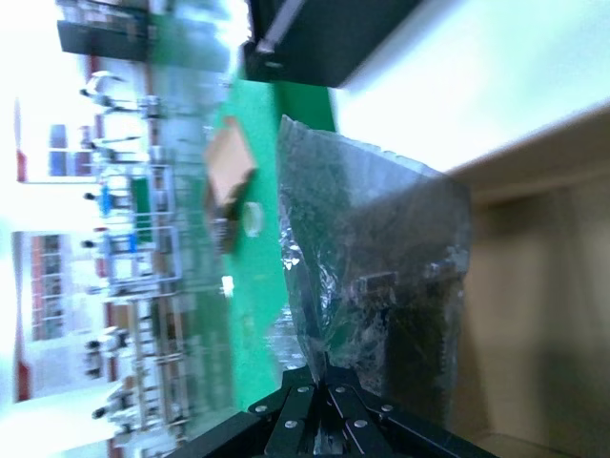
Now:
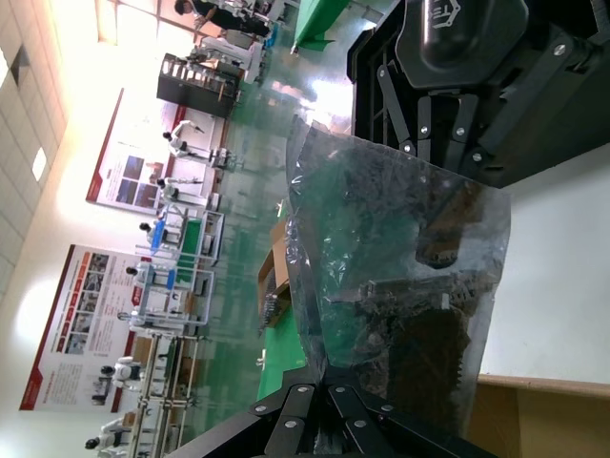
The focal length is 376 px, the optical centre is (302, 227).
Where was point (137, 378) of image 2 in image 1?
[126, 344]
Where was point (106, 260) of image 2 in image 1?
[57, 239]
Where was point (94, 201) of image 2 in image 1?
[26, 181]
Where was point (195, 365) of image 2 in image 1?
[179, 319]
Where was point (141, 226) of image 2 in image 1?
[85, 197]
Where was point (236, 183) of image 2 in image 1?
[175, 131]
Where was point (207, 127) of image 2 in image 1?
[126, 75]
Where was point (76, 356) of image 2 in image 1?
[58, 339]
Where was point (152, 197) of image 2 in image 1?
[88, 164]
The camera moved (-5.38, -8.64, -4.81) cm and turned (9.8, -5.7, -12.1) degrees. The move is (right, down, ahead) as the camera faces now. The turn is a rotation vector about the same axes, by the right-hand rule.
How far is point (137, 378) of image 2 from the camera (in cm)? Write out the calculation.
Same point in image 1: (126, 344)
Lens distortion: small
Corrected for the turn = (126, 344) rotated by (-9.8, 5.7, 12.1) degrees = (133, 374)
Disparity in x = 133 − 137 = -4 px, too small to triangulate
Depth ≈ 617.1 cm
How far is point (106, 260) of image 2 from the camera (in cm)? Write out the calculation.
Same point in image 1: (57, 239)
Lens distortion: small
Corrected for the turn = (57, 239) rotated by (-9.8, 5.7, 12.1) degrees = (101, 255)
Disparity in x = 101 − 106 = -5 px, too small to triangulate
Depth ≈ 685.1 cm
